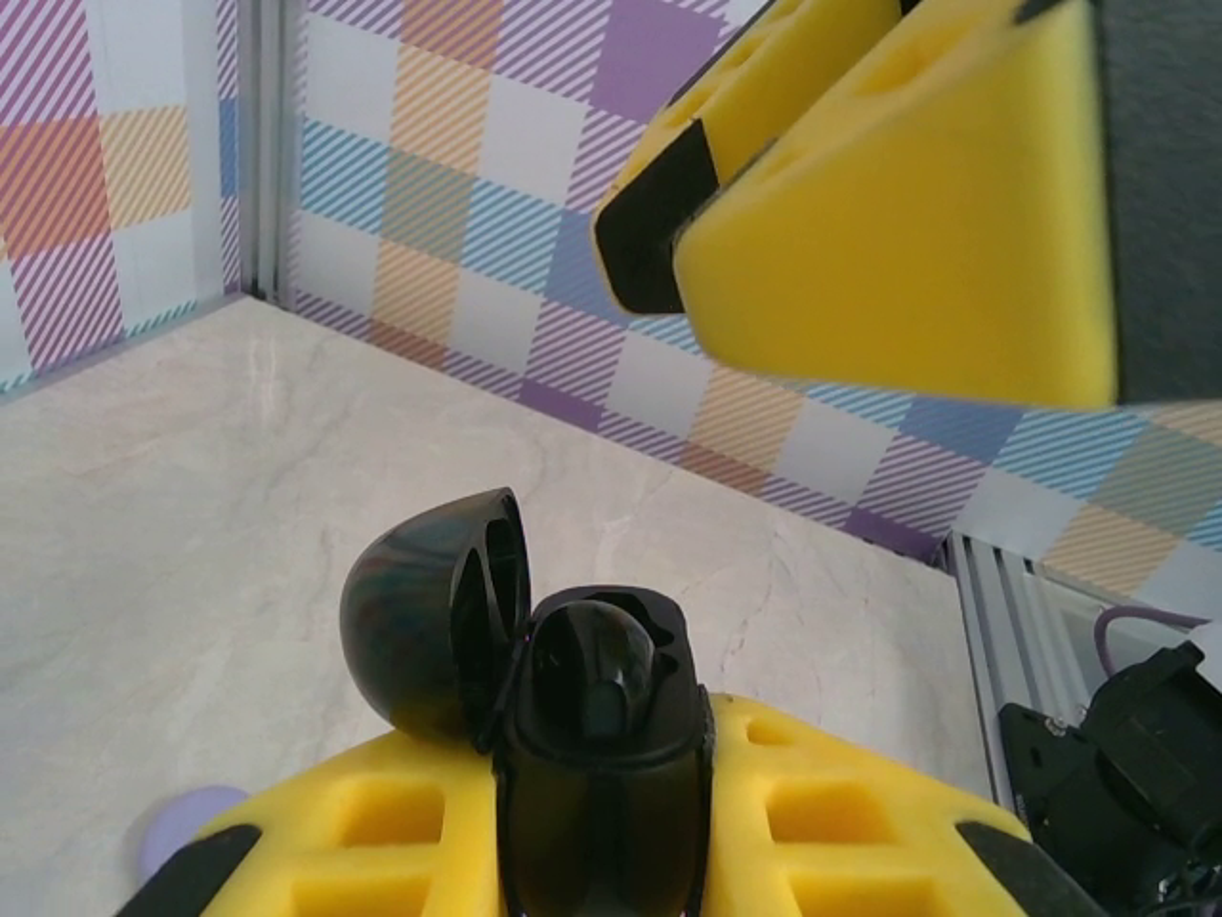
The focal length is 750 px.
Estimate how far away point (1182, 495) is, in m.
0.638
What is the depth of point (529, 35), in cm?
61.2
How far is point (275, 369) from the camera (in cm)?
63.5
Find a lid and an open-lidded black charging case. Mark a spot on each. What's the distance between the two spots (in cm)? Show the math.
Lid: at (434, 610), depth ≈ 6.8 cm
Open-lidded black charging case: at (579, 692), depth ≈ 6.9 cm
Difference in the image plane ≈ 1.5 cm
Depth difference = 6.9 − 6.8 = 0.1 cm
Distance = √(difference in the image plane² + depth difference²) = √(1.5² + 0.1²) = 1.5 cm
